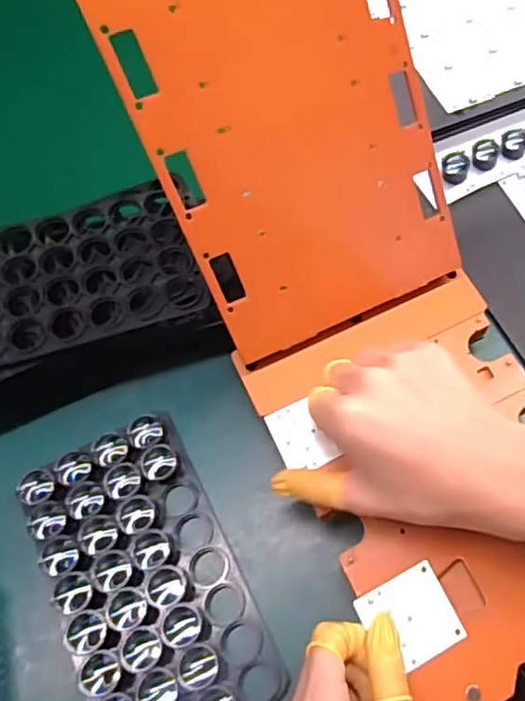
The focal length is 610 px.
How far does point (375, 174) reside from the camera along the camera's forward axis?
362 mm

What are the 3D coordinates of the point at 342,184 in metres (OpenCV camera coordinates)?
(0.051, -0.100, 0.361)

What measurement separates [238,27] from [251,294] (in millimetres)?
145

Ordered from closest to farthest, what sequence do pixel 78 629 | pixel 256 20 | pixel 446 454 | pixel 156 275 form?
pixel 446 454
pixel 256 20
pixel 78 629
pixel 156 275

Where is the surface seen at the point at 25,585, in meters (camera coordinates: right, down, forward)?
(-0.140, 0.144, 0.414)

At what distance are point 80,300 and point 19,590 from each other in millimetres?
181

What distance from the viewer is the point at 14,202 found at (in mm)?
1044

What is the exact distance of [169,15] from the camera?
0.312 meters

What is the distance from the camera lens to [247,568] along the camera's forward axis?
384mm

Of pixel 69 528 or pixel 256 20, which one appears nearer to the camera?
pixel 256 20

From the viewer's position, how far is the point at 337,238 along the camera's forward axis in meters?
0.374

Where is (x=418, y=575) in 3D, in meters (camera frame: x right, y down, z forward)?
(0.090, 0.126, 0.334)

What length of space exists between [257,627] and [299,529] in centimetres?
6.0

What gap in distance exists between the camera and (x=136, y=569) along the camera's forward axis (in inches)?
14.98

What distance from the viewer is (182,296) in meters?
0.399

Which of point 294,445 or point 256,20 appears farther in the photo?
point 294,445

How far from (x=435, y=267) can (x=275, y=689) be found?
27.1cm

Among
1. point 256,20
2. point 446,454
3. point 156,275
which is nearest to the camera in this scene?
point 446,454

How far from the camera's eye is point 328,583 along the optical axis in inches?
14.58

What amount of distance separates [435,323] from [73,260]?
0.238 m

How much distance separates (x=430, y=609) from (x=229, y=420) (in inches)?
7.19

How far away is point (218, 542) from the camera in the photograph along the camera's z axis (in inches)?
15.41

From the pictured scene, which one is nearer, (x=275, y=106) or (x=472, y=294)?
(x=275, y=106)
